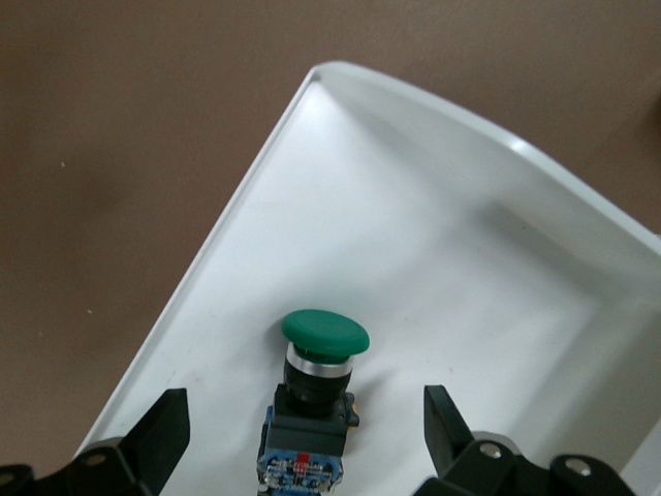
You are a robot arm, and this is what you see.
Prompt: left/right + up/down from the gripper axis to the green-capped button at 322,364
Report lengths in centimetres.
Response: right: 0.7 cm / up: 1.2 cm

